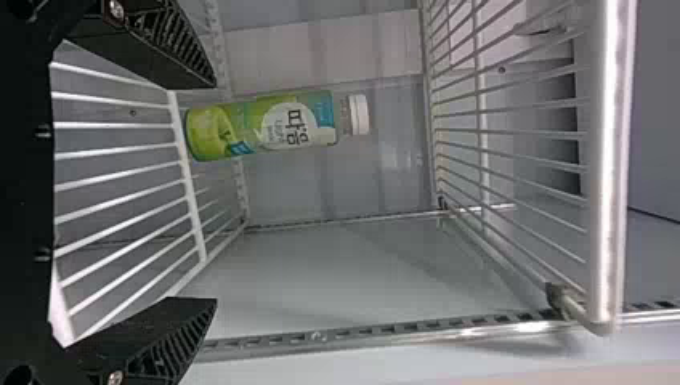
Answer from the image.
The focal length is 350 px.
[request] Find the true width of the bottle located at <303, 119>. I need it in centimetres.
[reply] approx. 5.1 centimetres
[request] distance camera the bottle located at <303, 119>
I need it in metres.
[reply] approx. 0.328 metres
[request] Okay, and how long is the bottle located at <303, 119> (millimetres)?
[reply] approx. 175 millimetres
